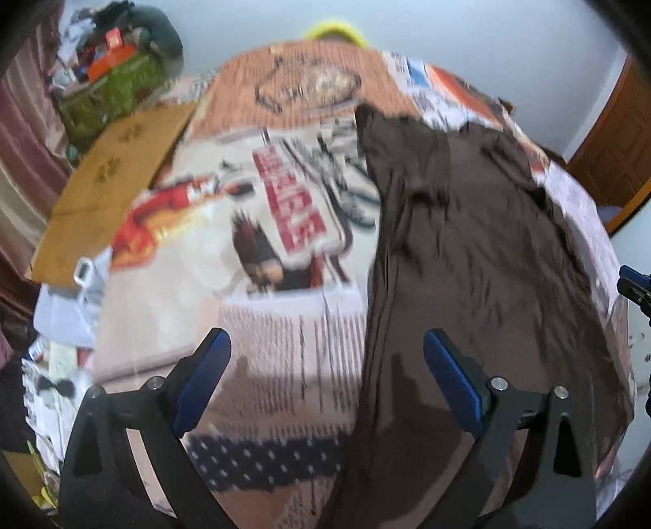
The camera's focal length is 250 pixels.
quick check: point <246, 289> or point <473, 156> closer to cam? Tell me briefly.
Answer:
Point <246, 289>.
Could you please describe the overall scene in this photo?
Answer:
A bed with a colourful printed cover fills most of the view, and a dark brown garment is spread over its right side. Cardboard and assorted clutter sit along the left side, with a pale wall behind and a wooden door at the right. Two dark gripper arms with blue pads reach in from the bottom corners.
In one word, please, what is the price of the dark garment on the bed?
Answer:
Unknown; the photo can't show its price.
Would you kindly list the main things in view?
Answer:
Bed, printed cover, dark garment, cardboard, curtain, wooden door, gripper arms
